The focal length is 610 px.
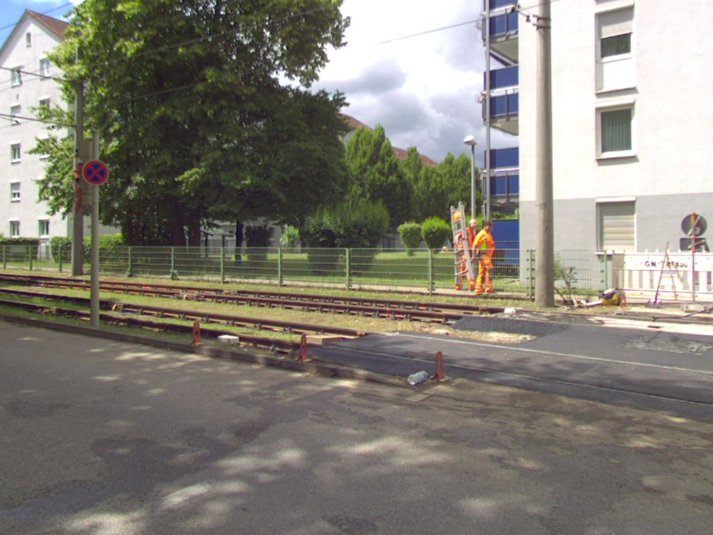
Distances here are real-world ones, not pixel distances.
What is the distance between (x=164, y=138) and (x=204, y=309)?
40.7 feet

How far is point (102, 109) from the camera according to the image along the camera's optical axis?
24.9 metres

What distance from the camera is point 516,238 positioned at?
69.2ft

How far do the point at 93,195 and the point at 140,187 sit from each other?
6787mm

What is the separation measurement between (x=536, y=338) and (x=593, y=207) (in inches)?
410

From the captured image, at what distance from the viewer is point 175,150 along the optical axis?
2344 centimetres

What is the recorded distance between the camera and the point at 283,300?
1386 centimetres

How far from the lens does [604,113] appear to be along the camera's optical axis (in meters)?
18.7

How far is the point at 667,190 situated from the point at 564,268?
621 cm

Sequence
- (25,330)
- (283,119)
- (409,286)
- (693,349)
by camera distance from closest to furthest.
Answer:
(693,349), (25,330), (409,286), (283,119)

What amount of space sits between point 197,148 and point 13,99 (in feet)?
98.2

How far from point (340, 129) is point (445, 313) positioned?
15.5 m

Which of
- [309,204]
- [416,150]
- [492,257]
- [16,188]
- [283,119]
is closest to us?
[492,257]

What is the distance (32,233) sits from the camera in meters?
42.4

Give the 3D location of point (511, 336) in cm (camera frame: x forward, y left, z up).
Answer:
(959, -235, -102)

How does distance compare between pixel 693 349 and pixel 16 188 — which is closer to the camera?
pixel 693 349

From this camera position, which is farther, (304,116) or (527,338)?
(304,116)

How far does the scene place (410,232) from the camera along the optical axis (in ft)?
123

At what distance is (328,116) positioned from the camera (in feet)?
80.7

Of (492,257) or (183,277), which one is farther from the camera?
(183,277)

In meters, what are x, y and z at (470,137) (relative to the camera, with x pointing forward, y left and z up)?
(16.18, -3.00, 3.33)

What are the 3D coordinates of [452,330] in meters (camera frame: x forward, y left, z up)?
(10.37, -1.59, -1.01)

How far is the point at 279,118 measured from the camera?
22.7 m
